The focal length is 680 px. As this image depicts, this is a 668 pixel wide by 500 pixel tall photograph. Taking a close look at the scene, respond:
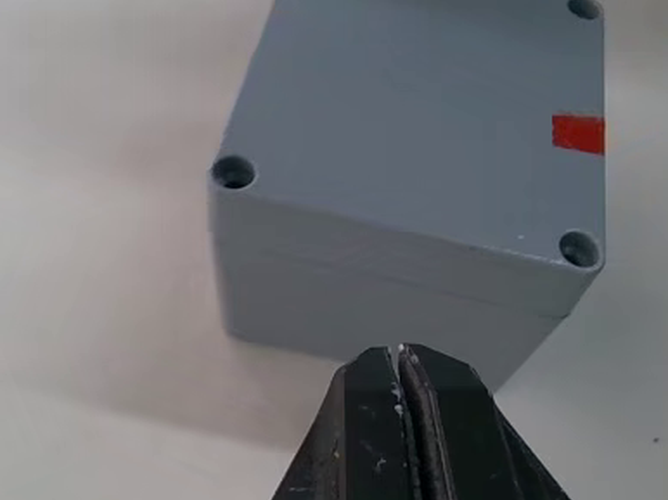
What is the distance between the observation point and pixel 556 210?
4.88 inches

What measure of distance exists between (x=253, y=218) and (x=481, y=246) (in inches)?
1.58

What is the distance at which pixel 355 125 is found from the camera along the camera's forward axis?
0.130 meters

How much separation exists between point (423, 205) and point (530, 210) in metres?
0.020

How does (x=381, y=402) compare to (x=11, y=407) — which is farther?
(x=11, y=407)

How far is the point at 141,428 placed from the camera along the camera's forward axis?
0.488 ft

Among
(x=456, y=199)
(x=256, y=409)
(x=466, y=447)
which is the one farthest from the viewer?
(x=256, y=409)

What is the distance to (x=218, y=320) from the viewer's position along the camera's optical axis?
0.165 metres

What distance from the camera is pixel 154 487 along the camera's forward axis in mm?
142

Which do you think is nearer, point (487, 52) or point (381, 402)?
point (381, 402)

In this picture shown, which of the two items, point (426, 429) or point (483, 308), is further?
point (483, 308)

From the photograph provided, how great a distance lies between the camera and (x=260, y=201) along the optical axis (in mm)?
118

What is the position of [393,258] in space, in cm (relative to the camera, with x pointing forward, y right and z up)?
(12.5, 1.1, -0.2)

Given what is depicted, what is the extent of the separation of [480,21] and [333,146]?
0.165 feet

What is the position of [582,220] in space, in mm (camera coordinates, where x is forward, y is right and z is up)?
(123, 44, 5)

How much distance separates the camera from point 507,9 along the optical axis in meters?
0.155

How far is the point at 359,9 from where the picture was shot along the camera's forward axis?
14.9cm

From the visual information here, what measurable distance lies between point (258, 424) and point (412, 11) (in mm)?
96

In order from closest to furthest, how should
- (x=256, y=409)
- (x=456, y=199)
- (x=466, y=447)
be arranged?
(x=466, y=447) → (x=456, y=199) → (x=256, y=409)

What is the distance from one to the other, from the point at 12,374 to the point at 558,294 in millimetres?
119

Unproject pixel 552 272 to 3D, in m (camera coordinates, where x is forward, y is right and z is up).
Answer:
(0.120, 0.038, -0.004)

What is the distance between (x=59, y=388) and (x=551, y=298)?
108 mm

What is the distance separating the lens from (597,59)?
5.86 inches
